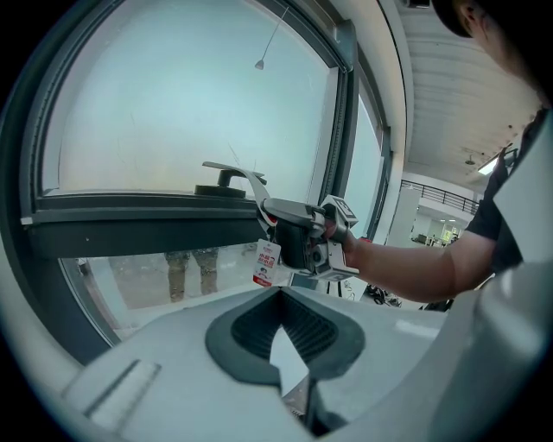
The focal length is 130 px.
Query: Could you estimate how far the spot at (x=262, y=233) is from the camera?
Result: The spot at (x=262, y=233) sits about 13.6 inches away.
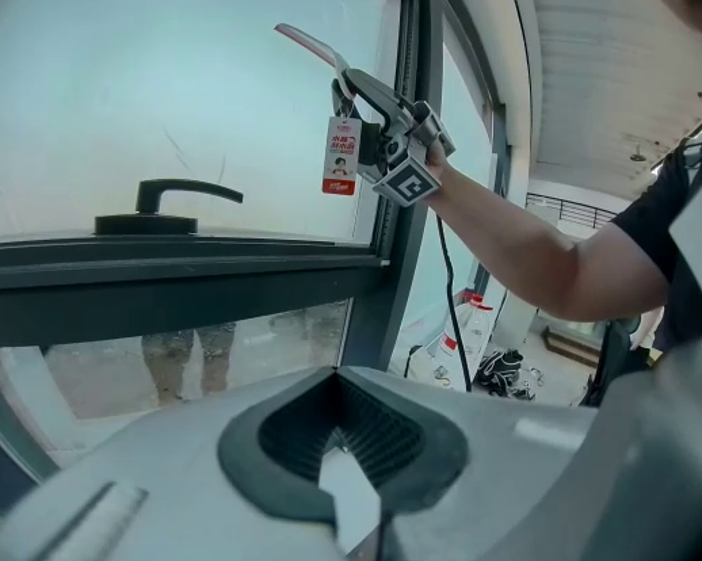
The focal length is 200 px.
Query: Could you estimate how far the spot at (x=308, y=171) is from the camera?
Result: The spot at (x=308, y=171) sits about 12.6 inches away.
